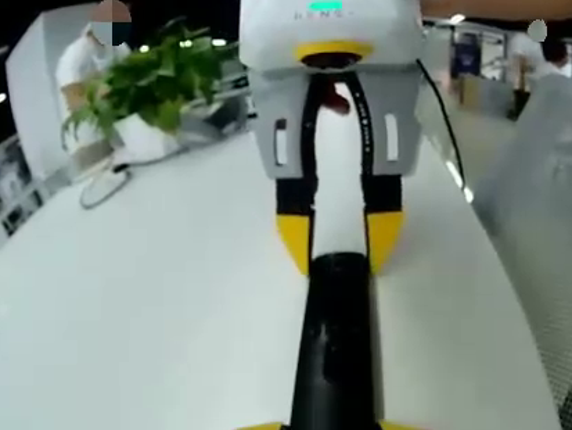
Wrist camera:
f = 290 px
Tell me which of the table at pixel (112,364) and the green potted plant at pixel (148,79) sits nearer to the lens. The table
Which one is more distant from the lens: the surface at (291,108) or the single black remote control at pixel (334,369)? The surface at (291,108)
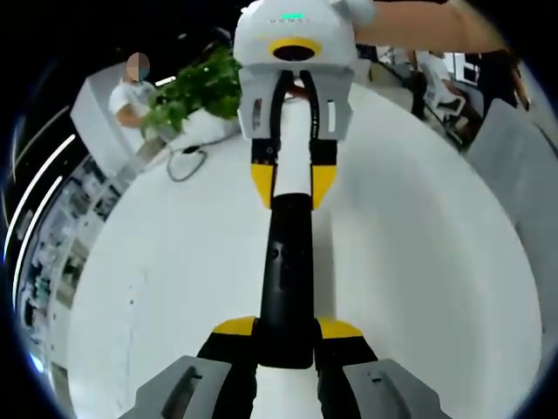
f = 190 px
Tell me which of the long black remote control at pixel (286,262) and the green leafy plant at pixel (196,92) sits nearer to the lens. The long black remote control
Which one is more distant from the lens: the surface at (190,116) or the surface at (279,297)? The surface at (190,116)
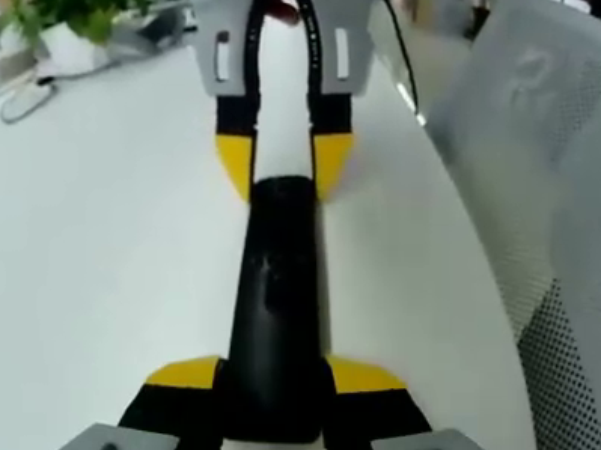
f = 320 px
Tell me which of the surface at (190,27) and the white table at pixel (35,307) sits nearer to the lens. The white table at pixel (35,307)
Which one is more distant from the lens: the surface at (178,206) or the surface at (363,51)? The surface at (178,206)
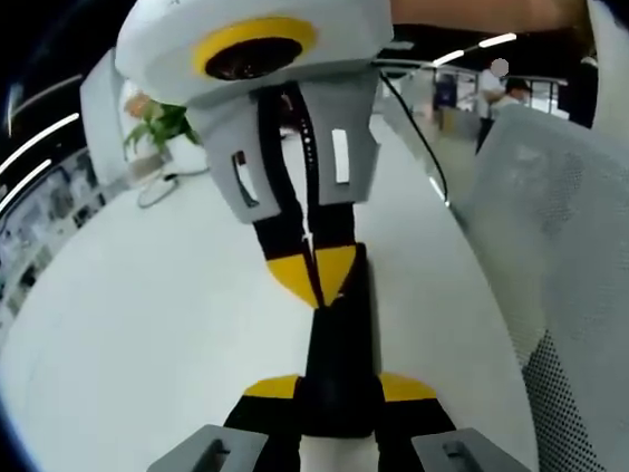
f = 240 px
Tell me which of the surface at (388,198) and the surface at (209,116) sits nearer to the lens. The surface at (209,116)
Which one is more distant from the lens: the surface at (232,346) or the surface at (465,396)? The surface at (232,346)
